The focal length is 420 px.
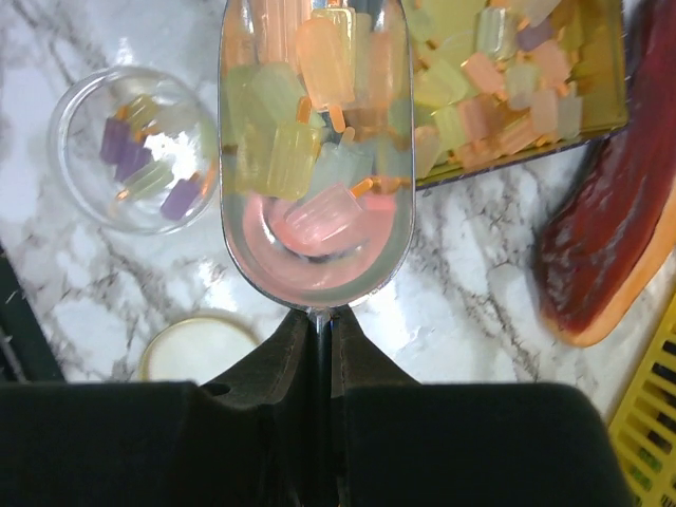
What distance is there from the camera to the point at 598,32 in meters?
0.238

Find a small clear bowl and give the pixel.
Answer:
(131,147)

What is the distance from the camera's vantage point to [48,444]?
30 millimetres

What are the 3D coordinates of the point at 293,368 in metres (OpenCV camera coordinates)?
(-0.010, 0.023, 0.085)

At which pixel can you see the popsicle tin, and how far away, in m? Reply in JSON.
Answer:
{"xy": [508, 95], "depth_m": 0.262}

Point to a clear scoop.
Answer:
(314, 158)

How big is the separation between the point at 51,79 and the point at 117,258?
114 millimetres

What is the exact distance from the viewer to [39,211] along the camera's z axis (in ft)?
0.856

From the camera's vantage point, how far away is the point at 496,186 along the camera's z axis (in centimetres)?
28.6

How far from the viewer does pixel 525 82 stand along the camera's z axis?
26.1cm

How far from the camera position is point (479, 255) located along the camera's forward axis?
0.965 feet

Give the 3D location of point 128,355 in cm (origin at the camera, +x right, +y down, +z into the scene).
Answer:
(-14.7, 6.9, 28.4)

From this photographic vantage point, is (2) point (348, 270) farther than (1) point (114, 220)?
No

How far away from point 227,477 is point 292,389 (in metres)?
0.038

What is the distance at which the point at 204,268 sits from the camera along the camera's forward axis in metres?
0.278

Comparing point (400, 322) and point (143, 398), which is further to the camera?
point (400, 322)

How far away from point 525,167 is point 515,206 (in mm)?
27

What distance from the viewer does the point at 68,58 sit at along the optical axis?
24.6cm

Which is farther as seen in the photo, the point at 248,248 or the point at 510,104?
the point at 510,104

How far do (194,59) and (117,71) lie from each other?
0.047 meters
